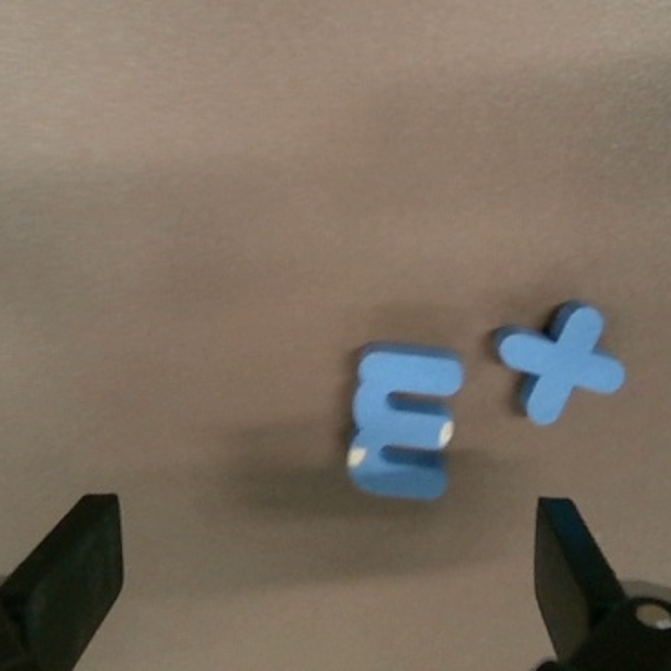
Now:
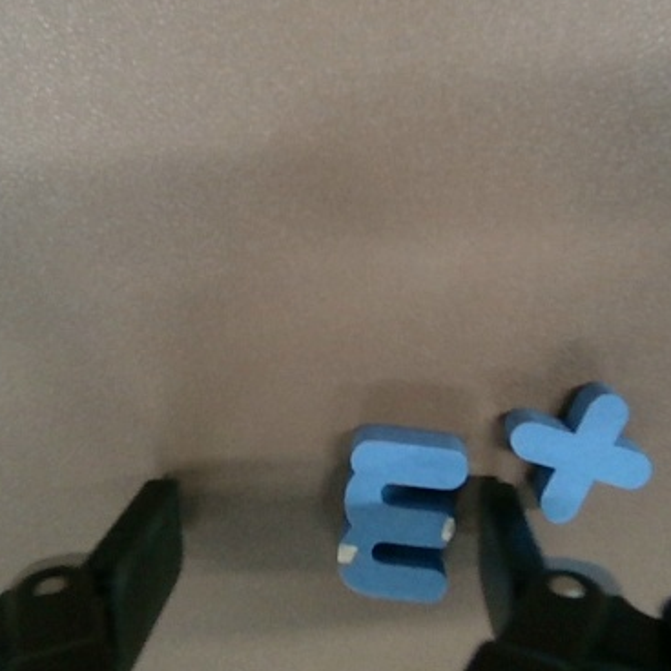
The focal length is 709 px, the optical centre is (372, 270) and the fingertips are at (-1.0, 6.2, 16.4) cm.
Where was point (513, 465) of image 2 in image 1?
[503, 374]
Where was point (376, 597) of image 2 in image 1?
[383, 495]
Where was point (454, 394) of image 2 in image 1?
[450, 313]
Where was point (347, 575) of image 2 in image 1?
[356, 475]
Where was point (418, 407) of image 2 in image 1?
[418, 325]
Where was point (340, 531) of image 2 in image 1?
[350, 436]
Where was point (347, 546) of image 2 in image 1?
[357, 449]
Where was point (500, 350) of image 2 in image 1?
[490, 273]
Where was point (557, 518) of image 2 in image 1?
[541, 421]
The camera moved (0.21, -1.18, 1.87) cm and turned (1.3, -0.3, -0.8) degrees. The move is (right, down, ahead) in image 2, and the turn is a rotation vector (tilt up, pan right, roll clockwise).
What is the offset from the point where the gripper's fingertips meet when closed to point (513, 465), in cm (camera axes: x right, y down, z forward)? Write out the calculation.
Match in image 1: (503, 374)
Lens distortion: small
Corrected for the turn = (503, 374) rotated by (-1.3, 0.3, 0.8) degrees = (506, 392)
Disparity in y = 392 - 465 = -73 px
Pixels from centre = 392 - 270 = 122 px
Depth = (focal length × move down - pixels from centre × move ahead) / disparity = (709 × (-1.18) - 122 × 1.87) / (-73) = (-836.62 - 228.14) / (-73) = -1064.76 / (-73) = 14.6 cm
Right of the camera = (x - centre x) × depth / focal length = (513 - 372) × 14.6 / 709 = 2.9 cm
Down from the camera = (y - centre y) × depth / focal length = (465 - 270) × 14.6 / 709 = 4.0 cm
From the fingertips = (right, down, depth) - fingertips = (2.9, 4.0, 14.6) - (-1.0, 6.2, 16.4) = (3.9, -2.2, -1.8) cm
Between the fingers? no
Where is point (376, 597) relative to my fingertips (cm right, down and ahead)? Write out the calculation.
Match in image 1: (383, 495)
Lens distortion: small
Corrected for the turn = (383, 495) rotated by (-1.3, 0.3, 0.8) degrees = (384, 513)
Disparity in y = 513 - 597 = -84 px
Pixels from centre = 513 - 270 = 243 px
Depth = (focal length × move down - pixels from centre × move ahead) / disparity = (709 × (-1.18) - 243 × 1.87) / (-84) = (-836.62 - 454.41) / (-84) = -1291.03 / (-84) = 15.4 cm
Right of the camera = (x - centre x) × depth / focal length = (376 - 372) × 15.4 / 709 = 0.1 cm
Down from the camera = (y - centre y) × depth / focal length = (597 - 270) × 15.4 / 709 = 7.1 cm
From the fingertips = (right, down, depth) - fingertips = (0.1, 7.1, 15.4) - (-1.0, 6.2, 16.4) = (1.1, 0.9, -1.0) cm
Between the fingers? yes
